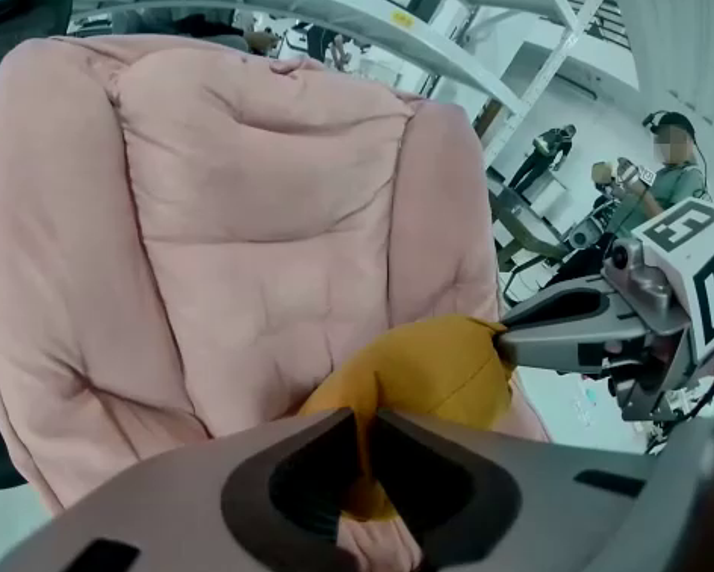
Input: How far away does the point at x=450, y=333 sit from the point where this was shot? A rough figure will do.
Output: 13 cm.
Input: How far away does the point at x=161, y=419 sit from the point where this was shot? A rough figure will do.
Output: 18 cm.
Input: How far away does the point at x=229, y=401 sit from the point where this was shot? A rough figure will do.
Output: 28 cm.
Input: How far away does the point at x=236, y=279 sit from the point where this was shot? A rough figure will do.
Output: 27 cm.
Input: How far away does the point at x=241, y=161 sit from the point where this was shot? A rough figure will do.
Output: 21 cm.
